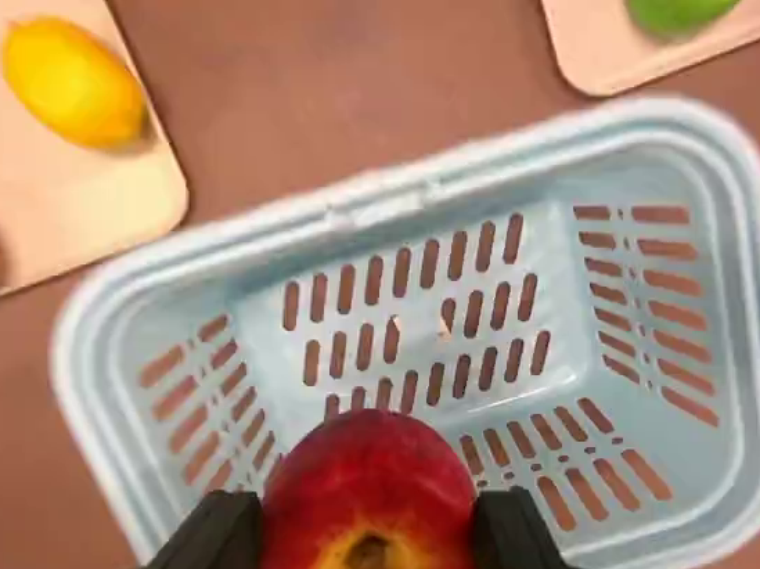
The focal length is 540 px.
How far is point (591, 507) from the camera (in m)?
0.31
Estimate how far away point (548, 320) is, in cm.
42.0
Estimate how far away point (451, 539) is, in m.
0.13
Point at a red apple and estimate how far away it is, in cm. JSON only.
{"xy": [367, 530], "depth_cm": 12.7}
